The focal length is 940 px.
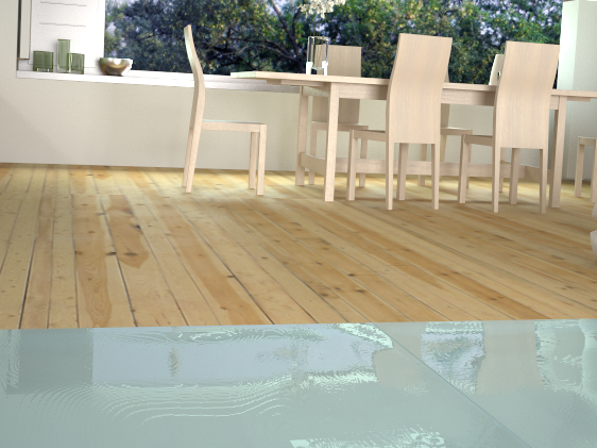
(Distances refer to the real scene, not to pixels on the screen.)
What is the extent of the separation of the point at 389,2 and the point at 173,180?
286 centimetres

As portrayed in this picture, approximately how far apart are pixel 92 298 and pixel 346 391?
107 centimetres

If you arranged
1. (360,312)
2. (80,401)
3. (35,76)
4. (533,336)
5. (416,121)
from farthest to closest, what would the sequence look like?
(35,76) → (416,121) → (360,312) → (533,336) → (80,401)

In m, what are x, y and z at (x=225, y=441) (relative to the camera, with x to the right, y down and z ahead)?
(-0.13, 0.40, 1.78)

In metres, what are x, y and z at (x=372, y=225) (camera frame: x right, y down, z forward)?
(0.37, 0.00, 4.77)

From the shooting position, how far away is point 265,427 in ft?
6.11

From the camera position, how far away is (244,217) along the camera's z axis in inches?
189

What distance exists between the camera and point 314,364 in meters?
2.29

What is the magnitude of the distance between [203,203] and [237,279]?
2.08 meters

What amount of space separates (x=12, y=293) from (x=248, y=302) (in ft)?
2.32

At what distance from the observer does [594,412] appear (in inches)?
79.8

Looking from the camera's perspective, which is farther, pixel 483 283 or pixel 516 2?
pixel 516 2

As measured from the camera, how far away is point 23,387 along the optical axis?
2.04 metres

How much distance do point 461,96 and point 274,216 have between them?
1610 millimetres

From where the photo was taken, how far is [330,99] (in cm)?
561

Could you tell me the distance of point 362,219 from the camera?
4.95 metres

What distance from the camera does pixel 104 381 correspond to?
2102 millimetres

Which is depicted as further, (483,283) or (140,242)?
(140,242)

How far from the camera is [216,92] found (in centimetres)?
748

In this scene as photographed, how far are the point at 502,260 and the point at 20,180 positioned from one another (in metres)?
3.37

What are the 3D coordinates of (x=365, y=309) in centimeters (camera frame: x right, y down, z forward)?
(21, 26, 290)

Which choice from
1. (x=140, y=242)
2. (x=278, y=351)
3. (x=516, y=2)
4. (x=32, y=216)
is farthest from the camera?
(x=516, y=2)
